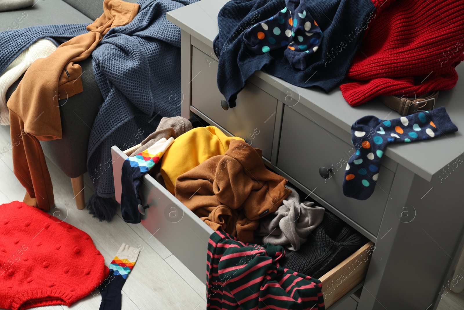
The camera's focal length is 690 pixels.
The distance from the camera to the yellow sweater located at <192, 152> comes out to 1.84 metres.
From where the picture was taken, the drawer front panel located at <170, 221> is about 1.74 metres away.
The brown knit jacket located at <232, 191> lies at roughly 1.72 metres from the camera.
